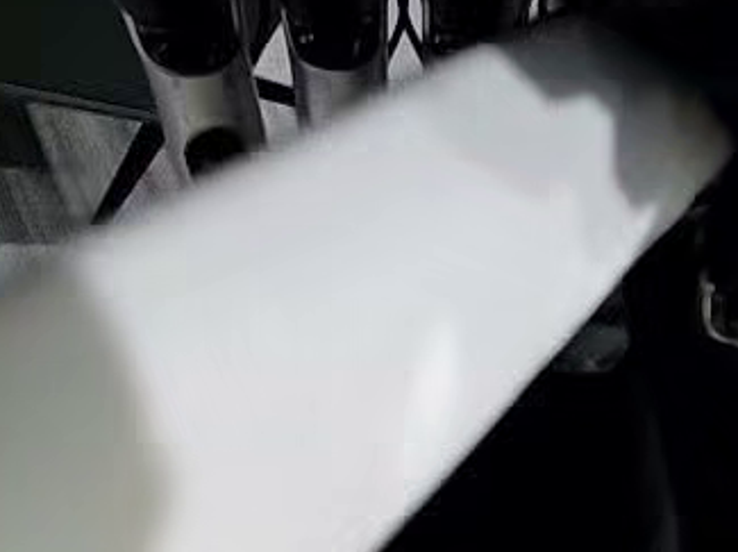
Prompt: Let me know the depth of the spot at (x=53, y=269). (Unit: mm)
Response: 66 mm.

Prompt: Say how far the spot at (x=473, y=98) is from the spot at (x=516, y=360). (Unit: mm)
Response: 23 mm.

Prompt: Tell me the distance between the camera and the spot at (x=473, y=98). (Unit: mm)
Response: 63 mm.

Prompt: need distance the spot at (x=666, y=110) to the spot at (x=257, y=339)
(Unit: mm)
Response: 46 mm.

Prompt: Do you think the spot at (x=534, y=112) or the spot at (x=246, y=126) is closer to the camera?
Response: The spot at (x=534, y=112).

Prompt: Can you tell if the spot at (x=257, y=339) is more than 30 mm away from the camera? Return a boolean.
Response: True

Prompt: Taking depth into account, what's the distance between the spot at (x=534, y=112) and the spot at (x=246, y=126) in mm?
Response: 69 mm.

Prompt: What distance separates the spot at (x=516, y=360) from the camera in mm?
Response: 61 mm.

